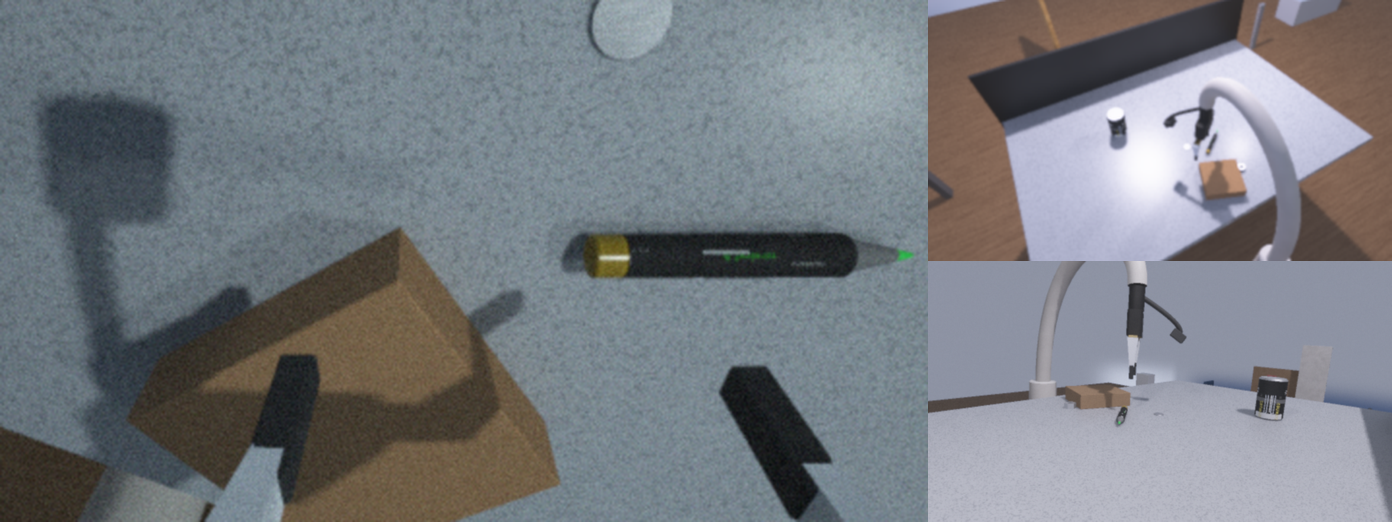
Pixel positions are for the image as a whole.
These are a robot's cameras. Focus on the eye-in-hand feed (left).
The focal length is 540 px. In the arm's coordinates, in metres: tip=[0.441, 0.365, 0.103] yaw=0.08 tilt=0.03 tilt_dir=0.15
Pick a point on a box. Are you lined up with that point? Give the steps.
Box: at (378, 412)
Where the gripper would land: (485, 216)
Error right in the image ≈ -0.043 m
Error up in the image ≈ -0.073 m
Image right, in the arm's axes = (cos(yaw), sin(yaw)) = (cos(0.08), sin(0.08)) = (0.997, 0.080)
Image up, in the arm's axes = (-sin(yaw), cos(yaw)) = (-0.080, 0.997)
Move = error right × image right + error up × image up = -0.043 × (0.997, 0.080) + (-0.073) × (-0.080, 0.997) = (-0.037, -0.076) m
New position = tip + move = (0.441, 0.365) + (-0.037, -0.076) = (0.404, 0.289) m
Distance to move = √((-0.037)² + (-0.076)²) = 0.085 m
Lined up (within 0.02 m)? 0.085 ≥ 0.02, so no
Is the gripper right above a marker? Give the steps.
Marker: at (731, 255)
Where the gripper would land: (485, 216)
Error right in the image ≈ 0.095 m
Error up in the image ≈ -0.008 m
Image right, in the arm's axes = (cos(yaw), sin(yaw)) = (cos(0.08), sin(0.08)) = (0.997, 0.080)
Image up, in the arm's axes = (-sin(yaw), cos(yaw)) = (-0.080, 0.997)
Move = error right × image right + error up × image up = 0.095 × (0.997, 0.080) + (-0.008) × (-0.080, 0.997) = (0.095, 0.000) m
New position = tip + move = (0.441, 0.365) + (0.095, 0.000) = (0.536, 0.365) m
Distance to move = √(0.095² + 0.000²) = 0.095 m
Lined up (within 0.02 m)? 0.095 ≥ 0.02, so no
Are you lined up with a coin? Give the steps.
Coin: at (630, 16)
Where the gripper would land: (485, 216)
Error right in the image ≈ 0.042 m
Error up in the image ≈ 0.075 m
Image right, in the arm's axes = (cos(yaw), sin(yaw)) = (cos(0.08), sin(0.08)) = (0.997, 0.080)
Image up, in the arm's axes = (-sin(yaw), cos(yaw)) = (-0.080, 0.997)
Move = error right × image right + error up × image up = 0.042 × (0.997, 0.080) + 0.075 × (-0.080, 0.997) = (0.036, 0.078) m
New position = tip + move = (0.441, 0.365) + (0.036, 0.078) = (0.477, 0.443) m
Distance to move = √(0.036² + 0.078²) = 0.086 m
Lined up (within 0.02 m)? 0.086 ≥ 0.02, so no
